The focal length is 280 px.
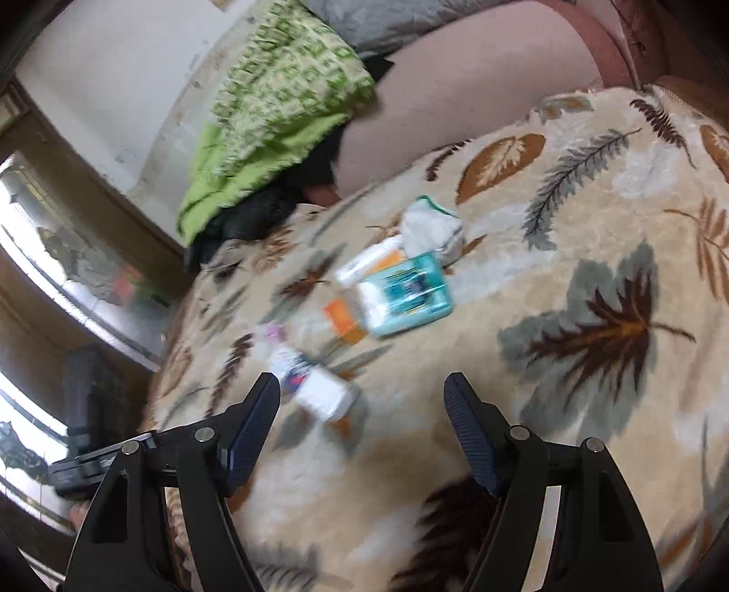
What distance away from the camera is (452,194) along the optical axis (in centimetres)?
32.5

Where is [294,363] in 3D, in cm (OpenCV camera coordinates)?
(-6.7, 5.9, 26.5)

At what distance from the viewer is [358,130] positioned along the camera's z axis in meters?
0.464

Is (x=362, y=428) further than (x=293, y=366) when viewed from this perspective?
No

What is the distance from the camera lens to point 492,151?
32.7 cm

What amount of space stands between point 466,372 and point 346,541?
160 millimetres

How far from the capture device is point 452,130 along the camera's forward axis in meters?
0.411

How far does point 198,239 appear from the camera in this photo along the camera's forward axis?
67.2cm

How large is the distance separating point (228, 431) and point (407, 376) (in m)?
0.171

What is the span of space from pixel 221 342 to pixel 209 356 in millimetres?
41

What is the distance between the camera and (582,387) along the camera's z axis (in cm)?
13.0

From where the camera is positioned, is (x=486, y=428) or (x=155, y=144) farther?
(x=155, y=144)

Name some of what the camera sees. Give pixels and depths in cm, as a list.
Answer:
- teal packet (405,293): 23.8 cm
- medicine box (315,387): 23.7 cm

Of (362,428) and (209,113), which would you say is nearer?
(362,428)

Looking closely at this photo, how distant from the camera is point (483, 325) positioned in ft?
0.677

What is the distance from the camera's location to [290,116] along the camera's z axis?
0.439 m

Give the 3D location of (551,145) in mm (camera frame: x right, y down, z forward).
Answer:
(241, -202, 257)
